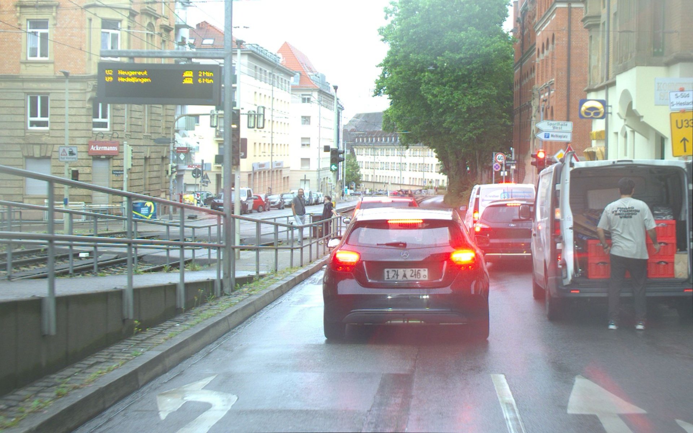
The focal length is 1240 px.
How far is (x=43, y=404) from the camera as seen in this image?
27.5 ft

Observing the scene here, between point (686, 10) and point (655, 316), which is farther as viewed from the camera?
point (686, 10)

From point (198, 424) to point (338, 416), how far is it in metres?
1.01

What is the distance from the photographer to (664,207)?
16.8m

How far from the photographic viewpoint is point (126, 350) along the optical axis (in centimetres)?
1125

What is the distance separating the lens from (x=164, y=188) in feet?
242

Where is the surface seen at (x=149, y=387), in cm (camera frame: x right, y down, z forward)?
(-157, 141, 1001)

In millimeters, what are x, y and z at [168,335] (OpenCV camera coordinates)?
(-1827, 1271, 12830)

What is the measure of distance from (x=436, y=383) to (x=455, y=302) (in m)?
2.09

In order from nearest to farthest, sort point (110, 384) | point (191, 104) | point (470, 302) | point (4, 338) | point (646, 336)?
1. point (4, 338)
2. point (110, 384)
3. point (470, 302)
4. point (646, 336)
5. point (191, 104)

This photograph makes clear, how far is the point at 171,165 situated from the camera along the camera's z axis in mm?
75686

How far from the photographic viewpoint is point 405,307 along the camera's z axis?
12.5m

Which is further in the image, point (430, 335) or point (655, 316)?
point (655, 316)

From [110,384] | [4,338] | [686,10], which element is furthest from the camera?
[686,10]

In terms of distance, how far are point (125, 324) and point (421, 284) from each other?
9.98ft

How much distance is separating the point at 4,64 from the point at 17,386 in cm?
5950

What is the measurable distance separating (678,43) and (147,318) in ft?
75.9

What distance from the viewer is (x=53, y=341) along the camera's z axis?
9.15m

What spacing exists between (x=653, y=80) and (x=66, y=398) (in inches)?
1006

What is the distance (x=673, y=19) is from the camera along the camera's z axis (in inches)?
1265

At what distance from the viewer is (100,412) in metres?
8.58

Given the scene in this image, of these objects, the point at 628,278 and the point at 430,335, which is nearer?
the point at 430,335

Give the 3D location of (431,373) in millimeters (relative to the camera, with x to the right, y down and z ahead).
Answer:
(872, 1611, 12401)
